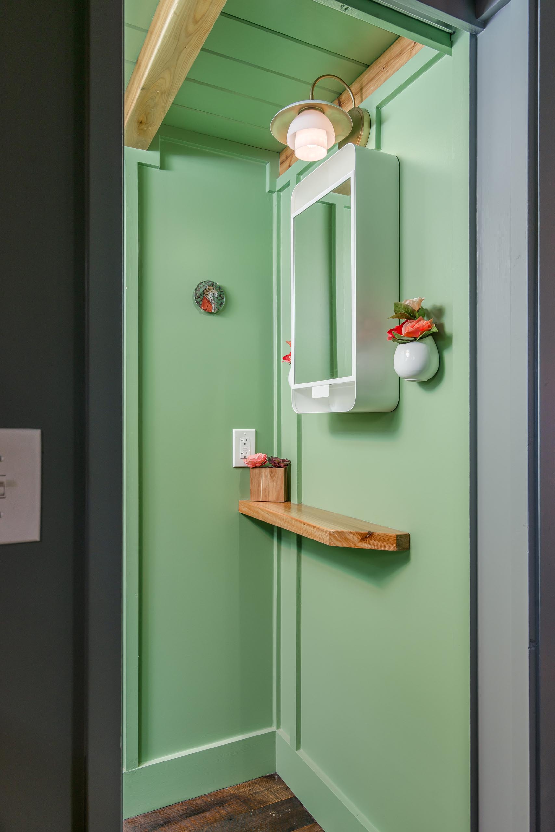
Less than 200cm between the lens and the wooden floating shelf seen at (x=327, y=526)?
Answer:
Yes.
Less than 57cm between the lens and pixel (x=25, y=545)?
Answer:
No.
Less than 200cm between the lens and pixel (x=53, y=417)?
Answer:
Yes.
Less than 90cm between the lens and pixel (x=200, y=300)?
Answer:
No.
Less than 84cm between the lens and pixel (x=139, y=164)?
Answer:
No.
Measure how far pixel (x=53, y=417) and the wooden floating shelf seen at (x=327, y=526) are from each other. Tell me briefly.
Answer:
Pixel (x=53, y=417) and the wooden floating shelf seen at (x=327, y=526) are 84.9cm apart.
